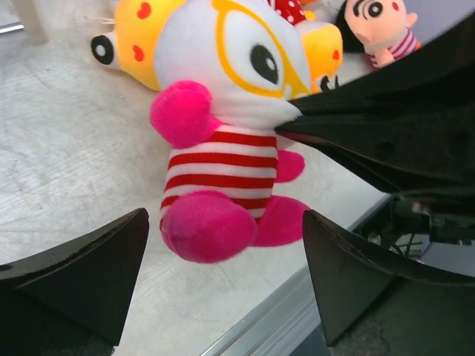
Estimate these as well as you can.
Question: How far is the pink doll located at (230, 68) from the end effector fingertips? Use cm.
Answer: 7.4

Question: From the jaws, how far left or right is the toy located at (381, 24)? Use cm.
Answer: 21.9 to the right

Question: Along the approach direction, how far is the toy located at (381, 24) past the fingertips? Use cm.
Answer: 38.1

